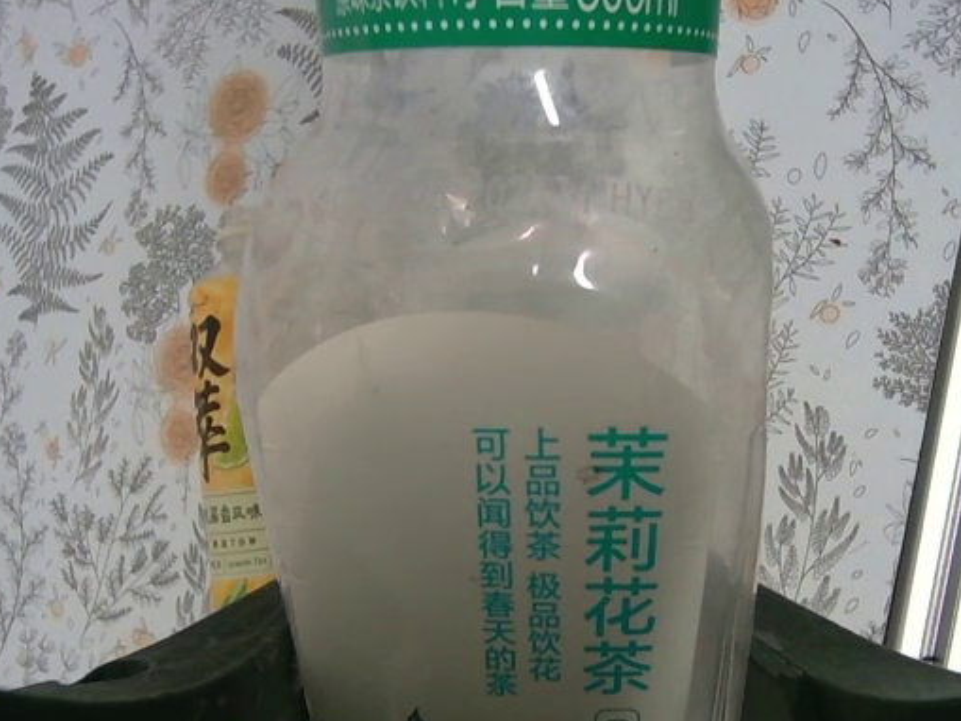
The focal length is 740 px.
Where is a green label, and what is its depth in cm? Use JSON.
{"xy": [365, 17], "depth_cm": 6.8}
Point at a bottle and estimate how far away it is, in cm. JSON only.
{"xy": [505, 323], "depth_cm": 6.2}
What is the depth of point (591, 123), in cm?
6.6
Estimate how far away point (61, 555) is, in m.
0.447
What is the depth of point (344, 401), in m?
0.067
